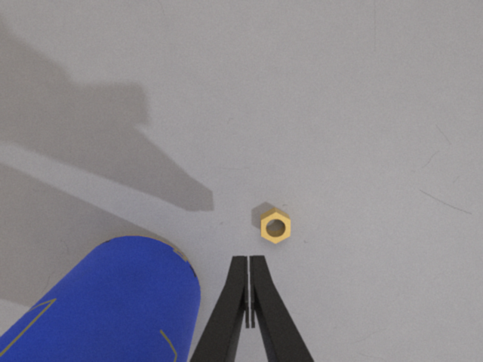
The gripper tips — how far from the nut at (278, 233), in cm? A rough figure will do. I estimate 4 cm.
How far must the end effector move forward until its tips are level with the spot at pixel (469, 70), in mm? It's 43 mm.
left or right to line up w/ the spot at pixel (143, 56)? Left!
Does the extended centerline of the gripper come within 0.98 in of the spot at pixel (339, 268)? no
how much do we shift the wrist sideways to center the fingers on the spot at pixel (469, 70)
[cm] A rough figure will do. Roughly 11 cm right.
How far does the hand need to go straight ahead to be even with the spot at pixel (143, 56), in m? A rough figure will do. 0.04 m along the approach axis.
